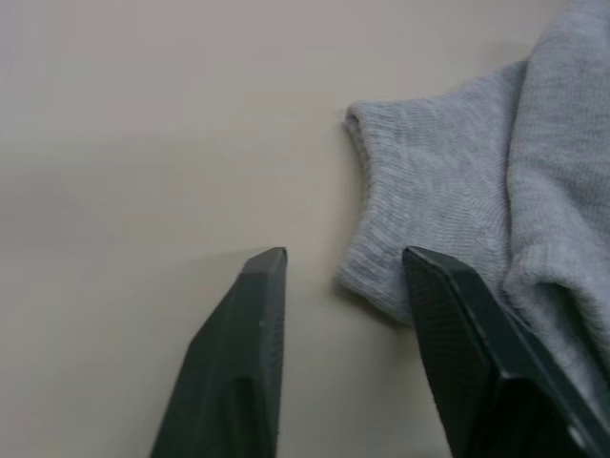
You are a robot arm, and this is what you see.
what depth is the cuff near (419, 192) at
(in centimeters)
10.5 cm

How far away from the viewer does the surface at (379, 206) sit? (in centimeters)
10.0 cm

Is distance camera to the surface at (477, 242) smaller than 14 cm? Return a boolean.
True

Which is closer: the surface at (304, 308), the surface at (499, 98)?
The surface at (304, 308)

